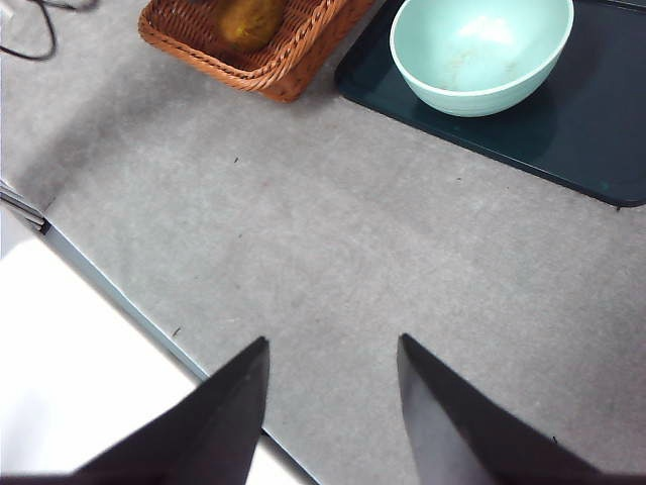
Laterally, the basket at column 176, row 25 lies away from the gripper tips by 15.4 cm to the left.
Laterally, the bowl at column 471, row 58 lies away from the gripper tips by 11.3 cm to the right.
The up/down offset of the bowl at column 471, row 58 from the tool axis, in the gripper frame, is 7.6 cm up.
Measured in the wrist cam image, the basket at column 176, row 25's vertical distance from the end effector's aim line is 10.7 cm up.
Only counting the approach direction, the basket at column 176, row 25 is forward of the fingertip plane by 39.7 cm.
